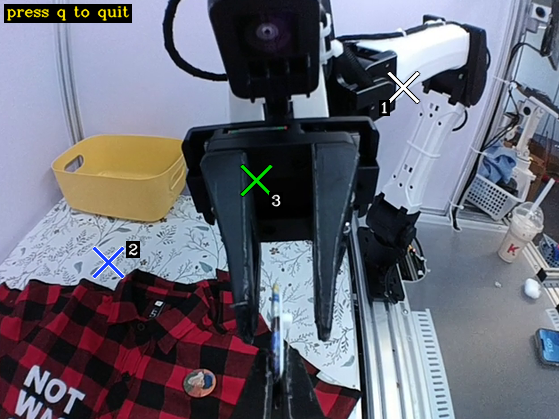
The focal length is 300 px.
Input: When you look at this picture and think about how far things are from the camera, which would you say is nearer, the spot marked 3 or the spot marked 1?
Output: the spot marked 3
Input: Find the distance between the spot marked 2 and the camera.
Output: approx. 0.503m
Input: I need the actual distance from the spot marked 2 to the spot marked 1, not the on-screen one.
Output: approx. 0.549m
